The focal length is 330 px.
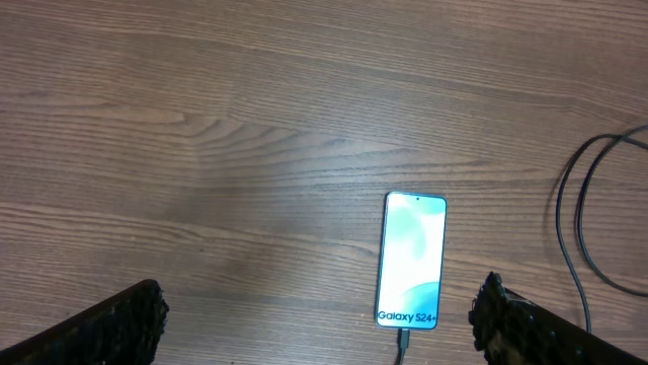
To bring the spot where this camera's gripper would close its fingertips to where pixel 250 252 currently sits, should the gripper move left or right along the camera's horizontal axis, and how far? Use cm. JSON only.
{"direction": "left", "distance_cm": 8.4}

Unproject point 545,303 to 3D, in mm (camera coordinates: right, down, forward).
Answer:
(281, 154, 416)

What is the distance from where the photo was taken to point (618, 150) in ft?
1.443

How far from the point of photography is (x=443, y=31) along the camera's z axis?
0.419 meters

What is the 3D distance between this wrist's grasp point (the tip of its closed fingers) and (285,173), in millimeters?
297

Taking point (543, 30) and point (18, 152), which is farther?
point (543, 30)

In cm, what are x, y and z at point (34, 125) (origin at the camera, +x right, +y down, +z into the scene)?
(-31.8, -6.3, 35.6)

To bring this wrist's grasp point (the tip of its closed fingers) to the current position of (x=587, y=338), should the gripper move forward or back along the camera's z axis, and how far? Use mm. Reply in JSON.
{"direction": "back", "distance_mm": 33}

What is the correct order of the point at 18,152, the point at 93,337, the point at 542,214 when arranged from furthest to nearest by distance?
1. the point at 542,214
2. the point at 18,152
3. the point at 93,337

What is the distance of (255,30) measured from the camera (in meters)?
0.391

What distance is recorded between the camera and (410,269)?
389 millimetres

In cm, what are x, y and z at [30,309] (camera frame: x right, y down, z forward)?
(-31.2, 13.4, 34.6)

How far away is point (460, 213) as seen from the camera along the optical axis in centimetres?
40.8

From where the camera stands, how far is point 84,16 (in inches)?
14.53

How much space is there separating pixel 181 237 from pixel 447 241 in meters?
0.313

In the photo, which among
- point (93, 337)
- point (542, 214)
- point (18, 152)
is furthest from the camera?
point (542, 214)

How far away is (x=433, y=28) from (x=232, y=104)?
0.271m

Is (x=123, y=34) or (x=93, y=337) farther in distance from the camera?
(x=123, y=34)

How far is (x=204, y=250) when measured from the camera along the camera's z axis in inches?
14.56

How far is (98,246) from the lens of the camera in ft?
1.172

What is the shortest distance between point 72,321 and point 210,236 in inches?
12.39

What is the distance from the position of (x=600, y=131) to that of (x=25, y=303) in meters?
0.723

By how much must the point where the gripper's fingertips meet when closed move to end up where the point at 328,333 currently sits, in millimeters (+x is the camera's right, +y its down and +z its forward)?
(5, 141, 287)

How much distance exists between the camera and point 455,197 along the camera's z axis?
1.341 feet

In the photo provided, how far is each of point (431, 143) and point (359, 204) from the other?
119 millimetres

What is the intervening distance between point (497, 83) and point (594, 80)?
0.143 meters

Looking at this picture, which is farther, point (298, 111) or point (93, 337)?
point (298, 111)
